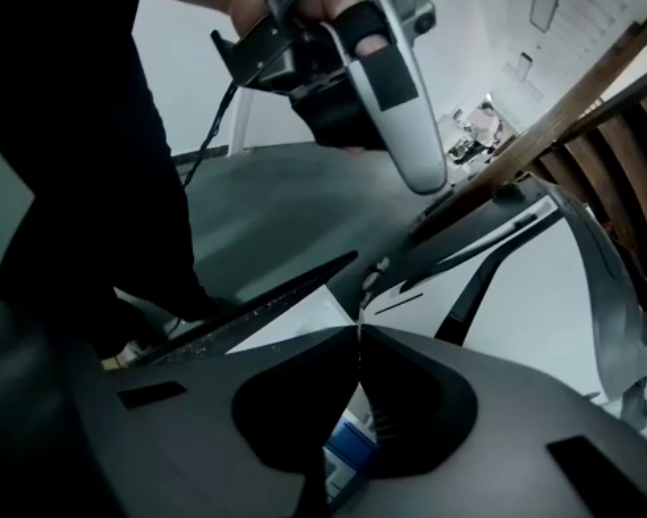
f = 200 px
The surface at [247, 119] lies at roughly 110.3 cm from the camera.
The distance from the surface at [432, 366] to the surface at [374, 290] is 98.5 cm.
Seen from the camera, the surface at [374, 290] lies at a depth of 101.4 cm.
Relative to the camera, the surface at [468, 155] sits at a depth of 288.9 cm.
